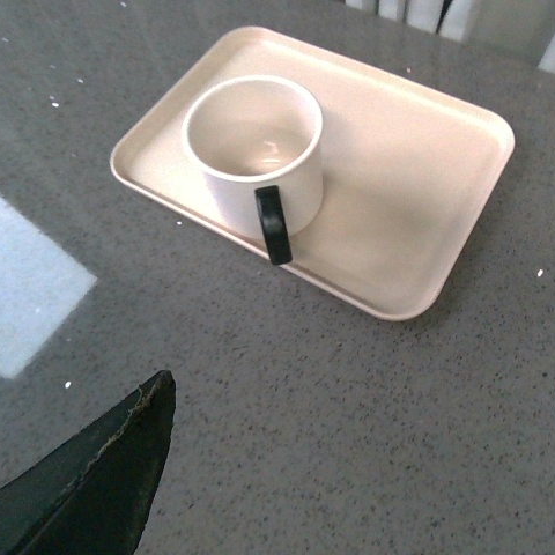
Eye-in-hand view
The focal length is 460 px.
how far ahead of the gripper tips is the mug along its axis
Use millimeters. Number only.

309

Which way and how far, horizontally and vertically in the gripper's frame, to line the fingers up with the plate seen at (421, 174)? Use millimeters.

right: 70, down: 47

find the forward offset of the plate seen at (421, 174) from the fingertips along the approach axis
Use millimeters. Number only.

313

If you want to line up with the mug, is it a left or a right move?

left

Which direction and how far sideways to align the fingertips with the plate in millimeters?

right: 70

